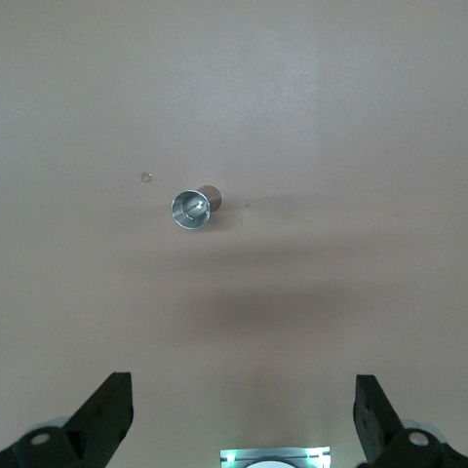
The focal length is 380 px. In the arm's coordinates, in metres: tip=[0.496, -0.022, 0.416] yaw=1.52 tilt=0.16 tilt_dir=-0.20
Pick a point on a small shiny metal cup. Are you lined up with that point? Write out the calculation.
Small shiny metal cup: at (193, 207)
Going straight down, the gripper lands at: (269, 211)
Offset right in the picture ≈ -0.090 m
Offset up in the picture ≈ 0.025 m
Picture right, in the arm's axes = (cos(yaw), sin(yaw)) = (cos(1.52), sin(1.52)) = (0.051, 0.999)
Picture up, in the arm's axes = (-sin(yaw), cos(yaw)) = (-0.999, 0.051)
Move = offset right * picture right + offset up * picture up = -0.090 * (0.051, 0.999) + 0.025 * (-0.999, 0.051) = (-0.030, -0.089) m
Target = tip + move = (0.496, -0.022) + (-0.030, -0.089) = (0.466, -0.111) m
Distance to move = sqrt((-0.030)^2 + (-0.089)^2) = 0.094 m
Lined up (within 0.02 m)? 0.094 >= 0.02, so no
